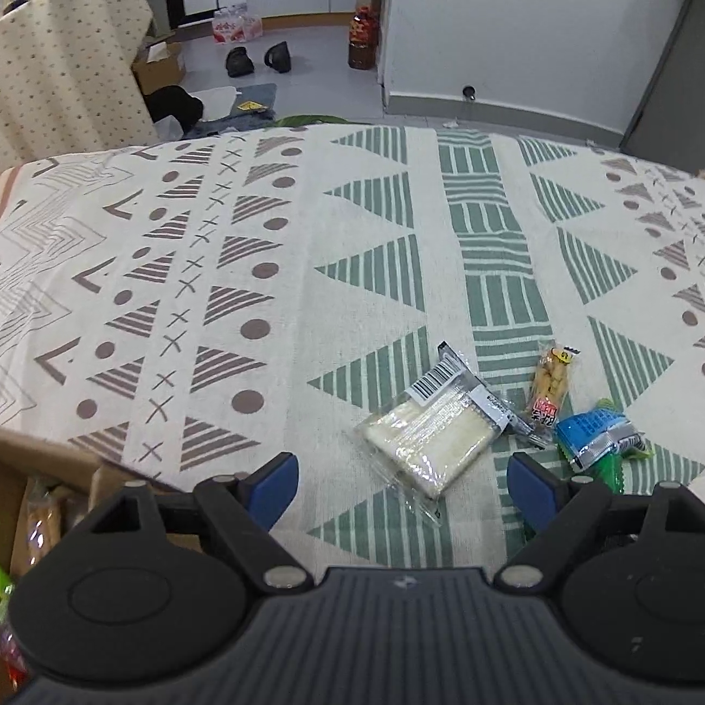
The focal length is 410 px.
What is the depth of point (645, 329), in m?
0.265
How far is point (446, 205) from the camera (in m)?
0.310
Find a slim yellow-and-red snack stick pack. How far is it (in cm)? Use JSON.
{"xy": [552, 387], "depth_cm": 22.3}
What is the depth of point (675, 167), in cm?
101.0
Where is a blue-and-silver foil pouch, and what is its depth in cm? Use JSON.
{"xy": [598, 436], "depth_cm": 20.0}
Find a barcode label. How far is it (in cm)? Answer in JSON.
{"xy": [435, 379], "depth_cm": 21.1}
